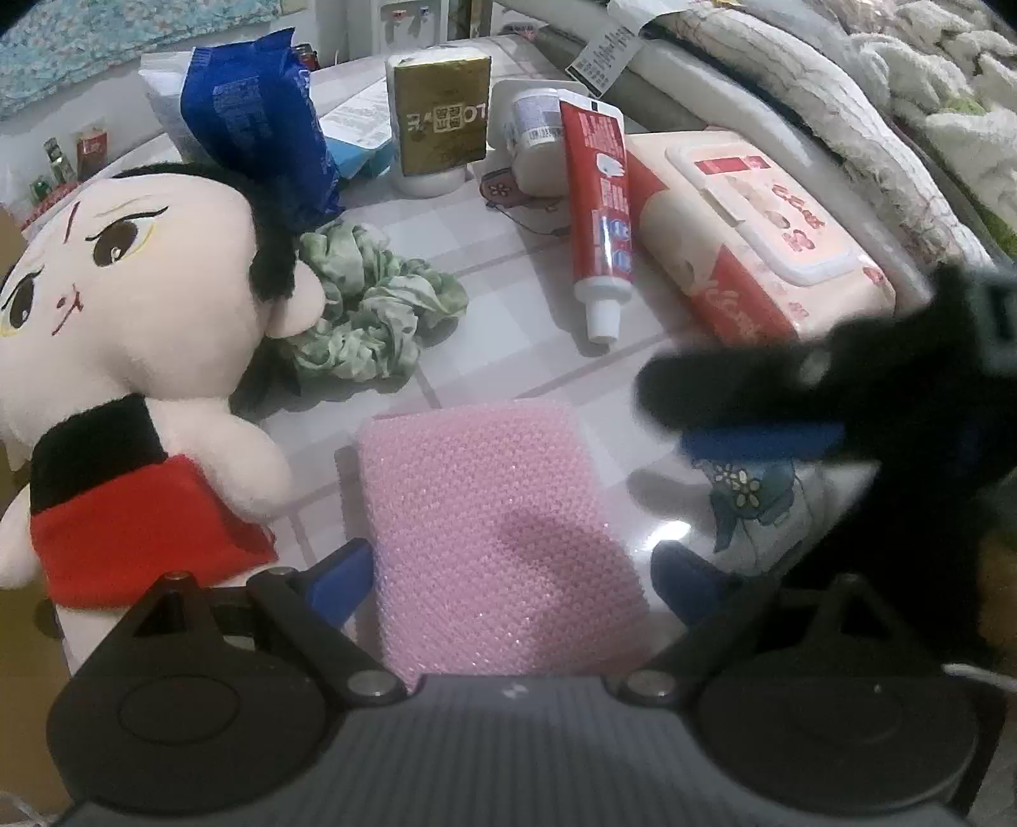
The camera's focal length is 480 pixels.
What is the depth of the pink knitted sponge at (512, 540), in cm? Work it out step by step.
Physical span ≈ 6.8 cm
Edge pixels: (376, 556), (609, 530)
Span in the image = √((609 − 376)² + (556 − 530)²) = 234 px
Depth = focal length × physical span ÷ span in the image = 480 × 6.8 ÷ 234 = 13.9 cm
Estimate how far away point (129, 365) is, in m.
0.104
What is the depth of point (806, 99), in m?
0.209
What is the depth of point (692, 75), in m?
0.254
